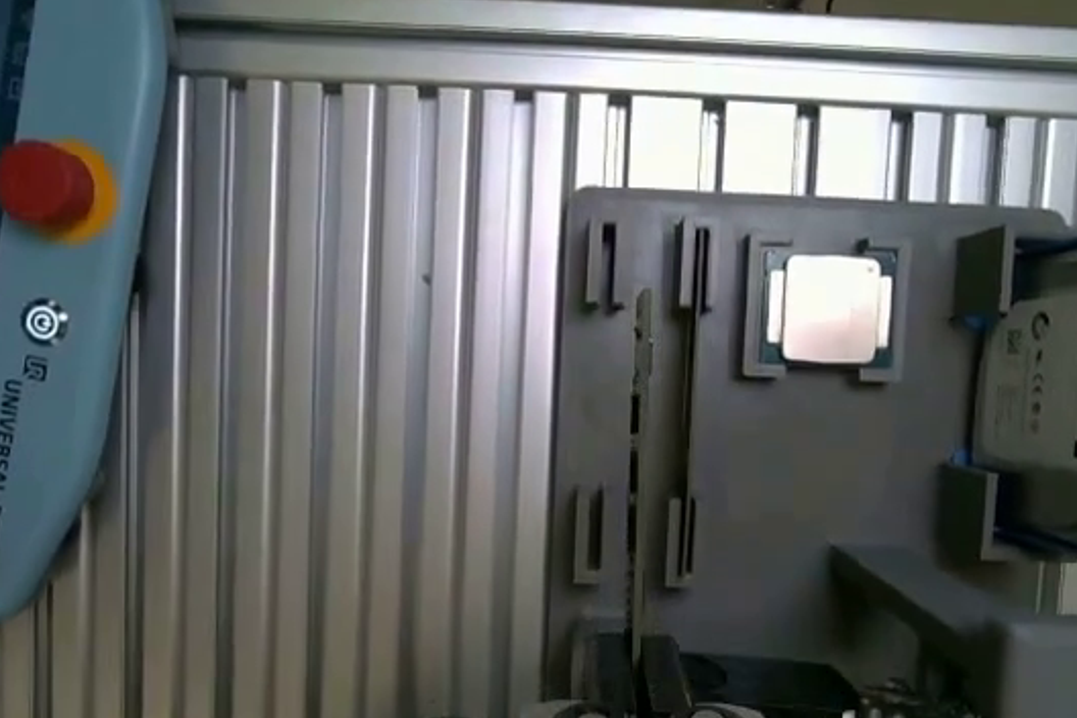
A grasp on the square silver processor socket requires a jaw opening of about 4.9 cm.
